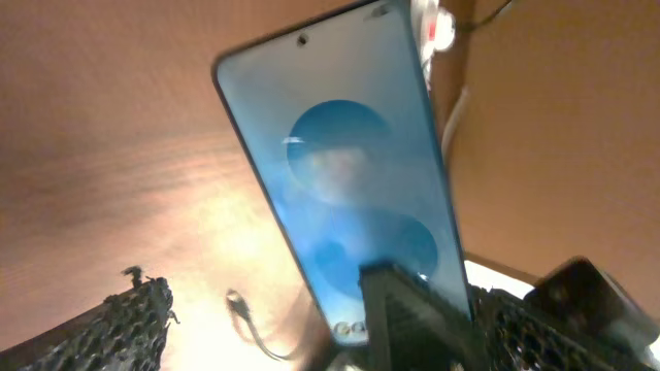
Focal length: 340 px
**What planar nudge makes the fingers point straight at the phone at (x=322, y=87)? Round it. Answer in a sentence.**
It needs 0 centimetres left and 5 centimetres up.

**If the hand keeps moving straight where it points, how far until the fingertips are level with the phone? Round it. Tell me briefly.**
About 5 centimetres.

